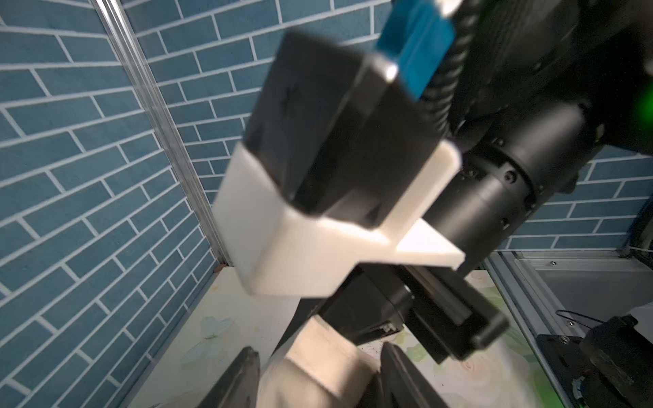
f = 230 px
(1) Tell me the distance between the camera and the point at (147, 292).
Solution: around 50.6 centimetres
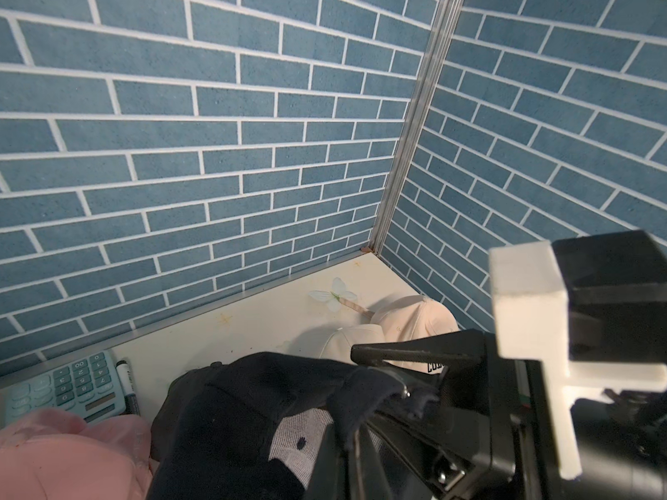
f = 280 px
(2) Tell me the distance between the camera and the point at (143, 381).
Solution: around 45.3 centimetres
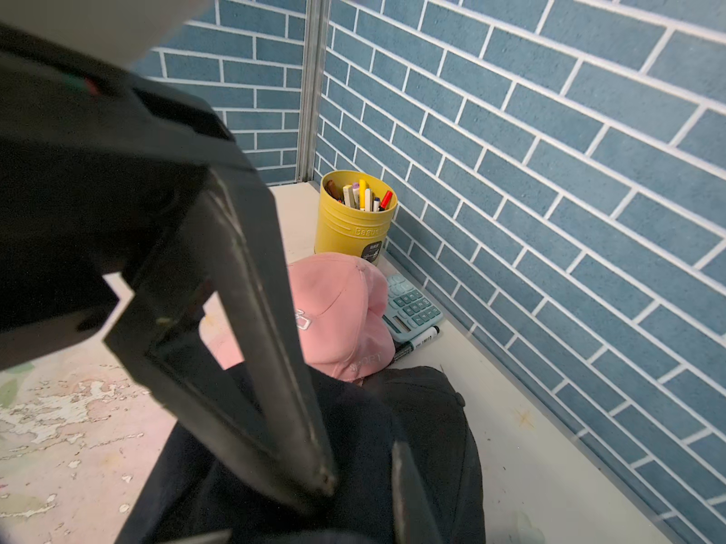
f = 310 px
(3) Tell me the distance between the camera and the point at (690, 314).
Solution: around 31.4 centimetres
